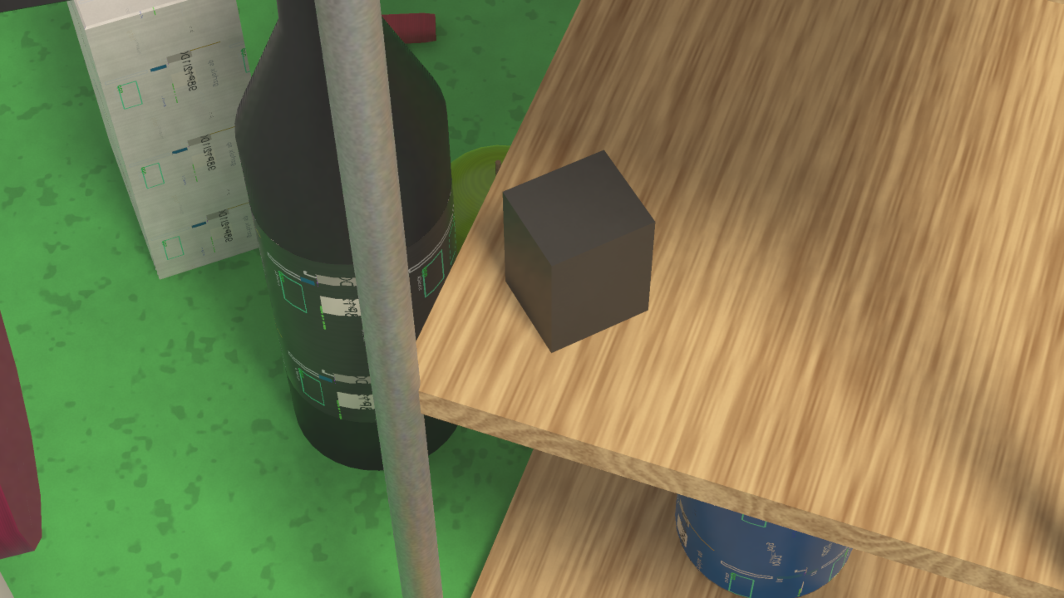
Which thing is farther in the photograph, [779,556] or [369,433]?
[369,433]

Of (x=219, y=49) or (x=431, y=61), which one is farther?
(x=431, y=61)

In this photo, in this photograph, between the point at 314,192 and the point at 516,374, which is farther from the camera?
the point at 314,192

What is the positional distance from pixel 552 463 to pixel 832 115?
0.779 ft

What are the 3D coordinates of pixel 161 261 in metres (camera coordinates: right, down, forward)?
(-0.169, -0.017, 0.827)

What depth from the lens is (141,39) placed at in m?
0.717

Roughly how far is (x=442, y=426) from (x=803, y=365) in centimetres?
27.2

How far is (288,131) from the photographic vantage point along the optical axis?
2.022ft

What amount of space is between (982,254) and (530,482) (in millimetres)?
264

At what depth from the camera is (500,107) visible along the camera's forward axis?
2.942 feet

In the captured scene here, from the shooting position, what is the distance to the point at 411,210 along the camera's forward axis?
64.6 centimetres

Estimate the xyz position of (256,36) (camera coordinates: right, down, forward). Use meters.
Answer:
(-0.140, -0.134, 0.926)

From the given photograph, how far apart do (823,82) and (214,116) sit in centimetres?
28.7

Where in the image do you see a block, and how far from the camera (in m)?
[578,250], 0.503 m

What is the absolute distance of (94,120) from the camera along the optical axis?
0.894 metres

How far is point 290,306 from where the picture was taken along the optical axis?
2.277 feet

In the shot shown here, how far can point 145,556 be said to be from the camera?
0.756 m

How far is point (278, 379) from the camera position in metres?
0.806
